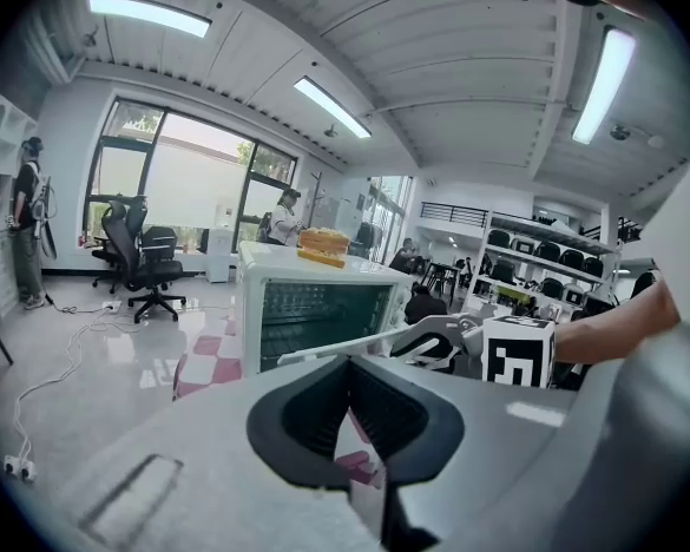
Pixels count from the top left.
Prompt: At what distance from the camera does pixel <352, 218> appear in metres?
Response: 4.12

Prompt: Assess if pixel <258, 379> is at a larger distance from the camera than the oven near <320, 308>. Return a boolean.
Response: false

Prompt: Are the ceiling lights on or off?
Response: On

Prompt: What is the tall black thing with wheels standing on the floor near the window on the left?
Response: It is an office chair.

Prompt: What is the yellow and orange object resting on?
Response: It is resting on top of the white oven.

